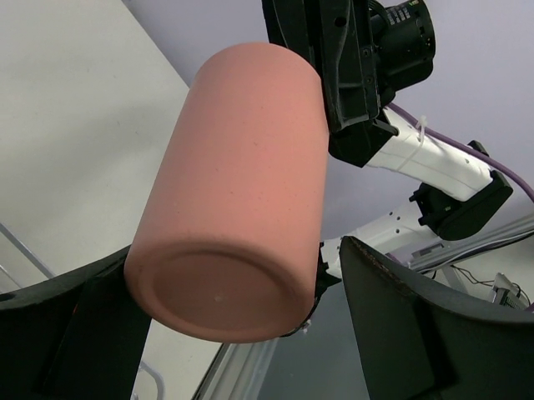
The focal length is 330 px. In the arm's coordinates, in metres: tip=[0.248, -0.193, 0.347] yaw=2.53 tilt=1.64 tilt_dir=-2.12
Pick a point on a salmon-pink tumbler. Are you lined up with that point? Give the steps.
Salmon-pink tumbler: pixel (221, 267)
Going straight down, the gripper lands at: (13, 388)
Gap right in the image ≈ -0.032 m (measured in the arm's xy plane; from this camera angle, the point appears right of the landing spot)
Gap up in the image ≈ -0.041 m (measured in the arm's xy plane; from this camera angle, the point appears above the landing spot)
Image right, in the arm's axes = (cos(yaw), sin(yaw)) = (cos(2.53), sin(2.53)) = (-0.819, 0.574)
Image up, in the arm's axes = (-sin(yaw), cos(yaw)) = (-0.574, -0.819)
Move = gap right · image right + gap up · image up = -0.032 · (-0.819, 0.574) + (-0.041) · (-0.574, -0.819) = (0.050, 0.015) m
Target = tip + move = (0.248, -0.193) + (0.050, 0.015) = (0.298, -0.178) m
Distance to move = √(0.050² + 0.015²) = 0.052 m
Lined up (within 0.02 m)? 0.052 ≥ 0.02, so no
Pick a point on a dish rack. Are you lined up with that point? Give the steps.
Dish rack: pixel (148, 370)
Going straight down, the gripper lands at: (13, 388)
Gap right in the image ≈ 0.133 m
Gap up in the image ≈ 0.046 m
Image right, in the arm's axes = (cos(yaw), sin(yaw)) = (cos(2.53), sin(2.53)) = (-0.819, 0.574)
Image up, in the arm's axes = (-sin(yaw), cos(yaw)) = (-0.574, -0.819)
Move = gap right · image right + gap up · image up = 0.133 · (-0.819, 0.574) + 0.046 · (-0.574, -0.819) = (-0.135, 0.039) m
Target = tip + move = (0.248, -0.193) + (-0.135, 0.039) = (0.113, -0.154) m
Distance to move = √((-0.135)² + 0.039²) = 0.141 m
Lined up (within 0.02 m)? 0.141 ≥ 0.02, so no
